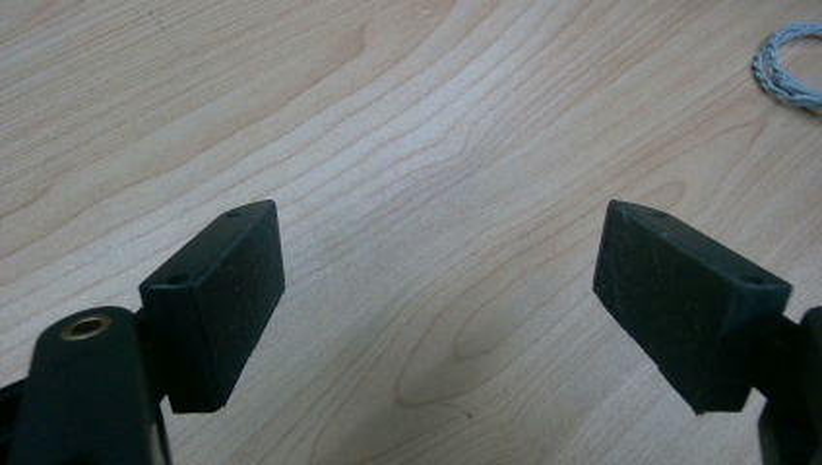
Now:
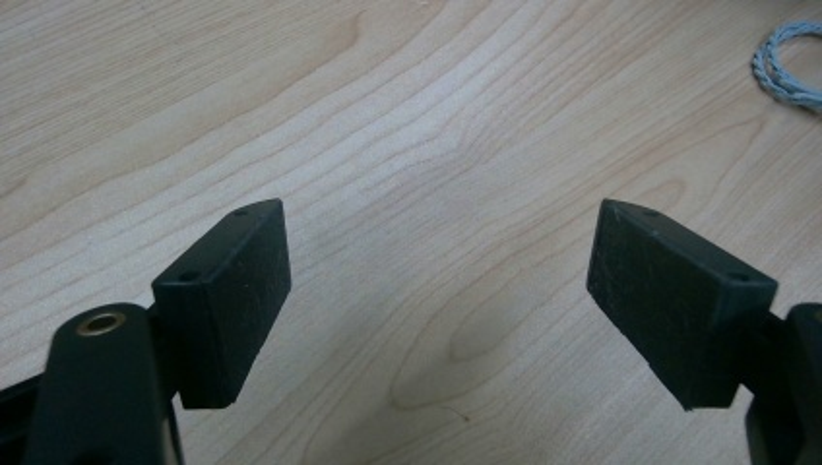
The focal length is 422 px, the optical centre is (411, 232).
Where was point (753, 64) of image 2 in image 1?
[753, 67]
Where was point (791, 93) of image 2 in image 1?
[792, 95]
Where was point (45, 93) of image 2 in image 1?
[67, 106]
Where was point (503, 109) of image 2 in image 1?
[505, 114]
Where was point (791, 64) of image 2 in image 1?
[792, 66]
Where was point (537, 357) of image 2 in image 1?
[539, 356]
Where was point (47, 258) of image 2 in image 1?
[69, 262]
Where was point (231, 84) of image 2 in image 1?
[242, 94]
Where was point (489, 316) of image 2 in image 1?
[492, 316]
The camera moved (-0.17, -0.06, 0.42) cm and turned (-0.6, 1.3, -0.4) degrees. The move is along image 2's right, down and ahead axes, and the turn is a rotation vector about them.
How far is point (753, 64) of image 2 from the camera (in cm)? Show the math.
In image 1: (753, 67)
Lens distortion: small
With the camera's turn undone = (753, 67) rotated by (0.6, -1.3, 0.4) degrees = (740, 67)
Shift in x = 740 - 753 = -13 px
Pixels from centre = 740 - 411 = 329 px
Depth = (focal length × move right - pixels from centre × move ahead) / shift = (422 × (-0.17) - 329 × 0.42) / (-13) = (-71.74 - 138.18) / (-13) = -209.92 / (-13) = 16.1 cm
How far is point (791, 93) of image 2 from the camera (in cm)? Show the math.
In image 1: (792, 95)
Lens distortion: small
With the camera's turn undone = (792, 95) rotated by (0.6, -1.3, 0.4) degrees = (777, 95)
Shift in x = 777 - 791 = -14 px
Pixels from centre = 777 - 411 = 366 px
Depth = (focal length × move right - pixels from centre × move ahead) / shift = (422 × (-0.17) - 366 × 0.42) / (-14) = (-71.74 - 153.72) / (-14) = -225.46 / (-14) = 16.1 cm
